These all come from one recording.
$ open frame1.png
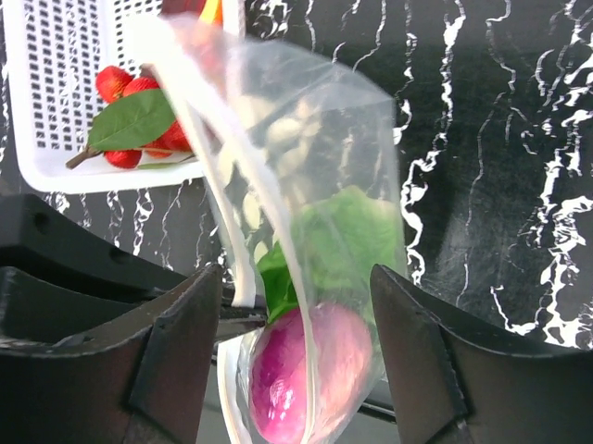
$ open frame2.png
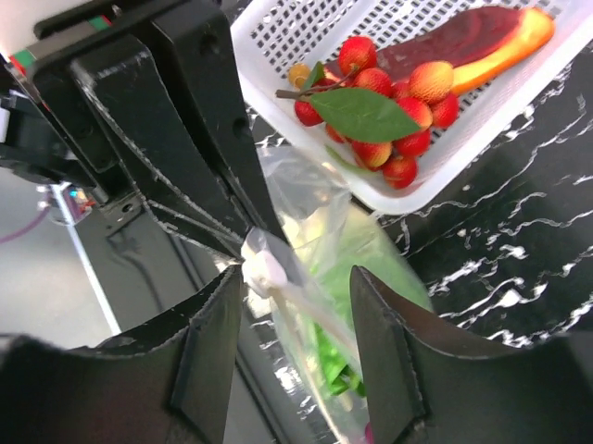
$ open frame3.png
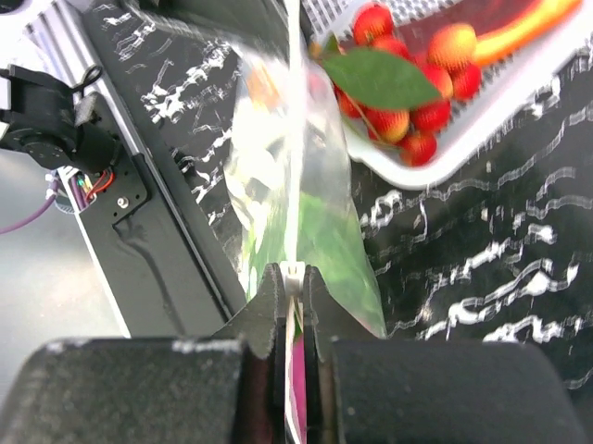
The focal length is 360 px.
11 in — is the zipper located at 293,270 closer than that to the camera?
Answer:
Yes
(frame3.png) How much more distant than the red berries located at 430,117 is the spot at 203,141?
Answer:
5.6 in
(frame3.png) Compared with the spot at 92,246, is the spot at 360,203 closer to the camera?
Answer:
Yes
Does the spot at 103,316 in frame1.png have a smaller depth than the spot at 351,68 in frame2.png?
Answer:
Yes
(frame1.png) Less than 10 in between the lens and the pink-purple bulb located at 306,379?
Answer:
Yes
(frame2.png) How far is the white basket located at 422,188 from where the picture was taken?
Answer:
11.7 in
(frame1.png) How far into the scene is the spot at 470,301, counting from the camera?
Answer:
13.8 in
